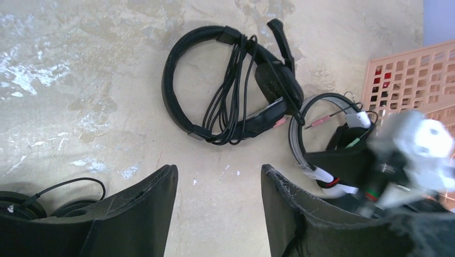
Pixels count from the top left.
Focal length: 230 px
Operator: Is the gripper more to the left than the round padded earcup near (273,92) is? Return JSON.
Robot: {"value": true}
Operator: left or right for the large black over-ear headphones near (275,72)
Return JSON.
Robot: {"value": "right"}
